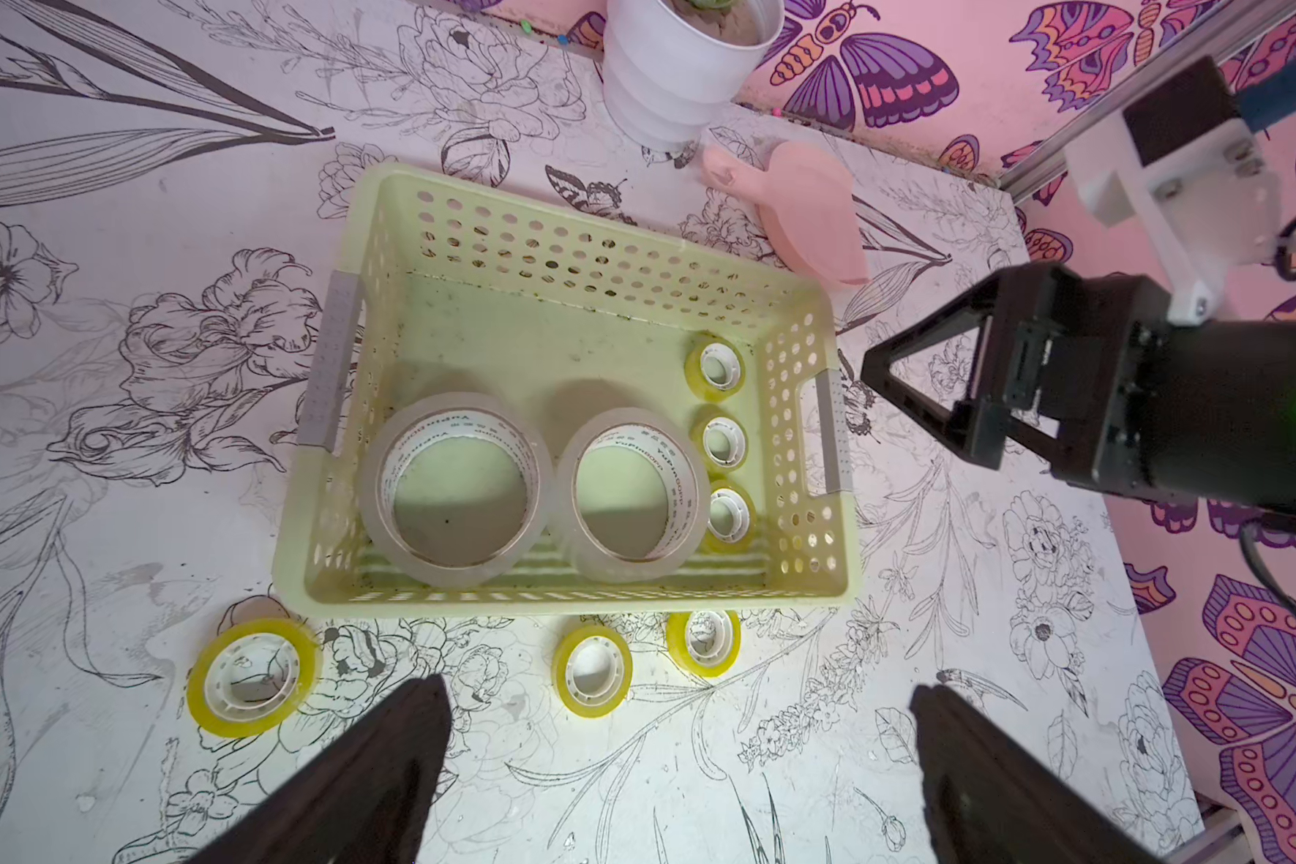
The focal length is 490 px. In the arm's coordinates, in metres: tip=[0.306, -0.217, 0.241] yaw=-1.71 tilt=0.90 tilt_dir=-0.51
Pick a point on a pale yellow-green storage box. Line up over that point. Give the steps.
Pale yellow-green storage box: at (544, 306)
Spot straight below the gripper: (521, 650)
Gap right in the picture ≈ -0.008 m (measured in the arm's xy plane; from this camera angle, the point appears right of the landing spot)
Gap up in the picture ≈ 0.216 m
Picture right, in the arm's axes = (cos(yaw), sin(yaw)) = (cos(-1.71), sin(-1.71)) = (-0.139, -0.990)
Picture up, in the arm's axes = (-sin(yaw), cos(yaw)) = (0.990, -0.139)
Move = gap right × picture right + gap up × picture up = -0.008 × (-0.139, -0.990) + 0.216 × (0.990, -0.139) = (0.215, -0.022) m
Target = tip + move = (0.306, -0.217) + (0.215, -0.022) = (0.521, -0.239) m
Length of the move = √(0.215² + (-0.022)²) = 0.216 m
Lined up to begin with (within 0.02 m)? 0.216 ≥ 0.02, so no
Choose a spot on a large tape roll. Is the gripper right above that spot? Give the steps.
Large tape roll: at (451, 415)
Spot straight below the gripper: (521, 650)
Gap right in the picture ≈ -0.056 m
Gap up in the picture ≈ 0.116 m
Picture right, in the arm's axes = (cos(yaw), sin(yaw)) = (cos(-1.71), sin(-1.71)) = (-0.139, -0.990)
Picture up, in the arm's axes = (-sin(yaw), cos(yaw)) = (0.990, -0.139)
Move = gap right × picture right + gap up × picture up = -0.056 × (-0.139, -0.990) + 0.116 × (0.990, -0.139) = (0.123, 0.039) m
Target = tip + move = (0.306, -0.217) + (0.123, 0.039) = (0.429, -0.178) m
Length of the move = √(0.123² + 0.039²) = 0.129 m
Lined up (within 0.02 m)? 0.129 ≥ 0.02, so no
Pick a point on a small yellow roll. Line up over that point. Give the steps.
Small yellow roll: at (705, 656)
Spot straight below the gripper: (521, 650)
Gap right in the picture ≈ 0.117 m
Gap up in the picture ≈ -0.006 m
Picture right, in the arm's axes = (cos(yaw), sin(yaw)) = (cos(-1.71), sin(-1.71)) = (-0.139, -0.990)
Picture up, in the arm's axes = (-sin(yaw), cos(yaw)) = (0.990, -0.139)
Move = gap right × picture right + gap up × picture up = 0.117 × (-0.139, -0.990) + (-0.006) × (0.990, -0.139) = (-0.022, -0.115) m
Target = tip + move = (0.306, -0.217) + (-0.022, -0.115) = (0.284, -0.332) m
Length of the move = √((-0.022)² + (-0.115)²) = 0.117 m
Lined up to begin with (within 0.02 m)? 0.117 ≥ 0.02, so no
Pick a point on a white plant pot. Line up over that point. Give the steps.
White plant pot: at (675, 74)
Spot straight below the gripper: (521, 650)
Gap right in the picture ≈ 0.059 m
Gap up in the picture ≈ 0.369 m
Picture right, in the arm's axes = (cos(yaw), sin(yaw)) = (cos(-1.71), sin(-1.71)) = (-0.139, -0.990)
Picture up, in the arm's axes = (-sin(yaw), cos(yaw)) = (0.990, -0.139)
Move = gap right × picture right + gap up × picture up = 0.059 × (-0.139, -0.990) + 0.369 × (0.990, -0.139) = (0.357, -0.110) m
Target = tip + move = (0.306, -0.217) + (0.357, -0.110) = (0.663, -0.327) m
Length of the move = √(0.357² + (-0.110)²) = 0.374 m
Lined up to begin with (within 0.02 m)? 0.374 ≥ 0.02, so no
